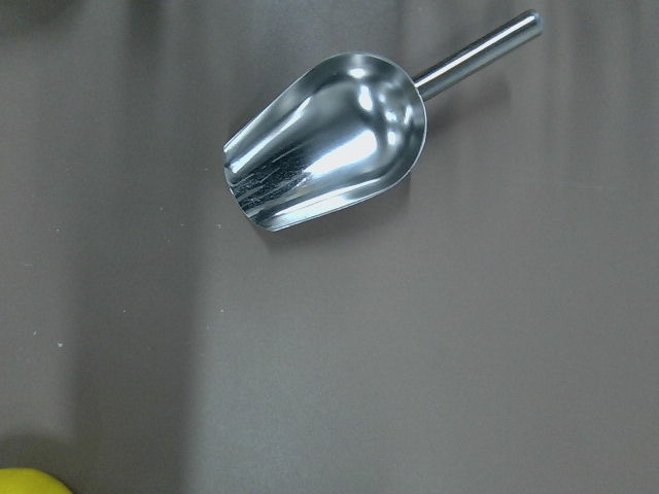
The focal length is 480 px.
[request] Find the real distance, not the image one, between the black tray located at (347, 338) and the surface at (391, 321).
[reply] black tray not found
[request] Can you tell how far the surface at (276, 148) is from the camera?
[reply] 334 mm
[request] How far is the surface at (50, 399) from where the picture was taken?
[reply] 345 mm
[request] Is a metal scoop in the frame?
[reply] yes
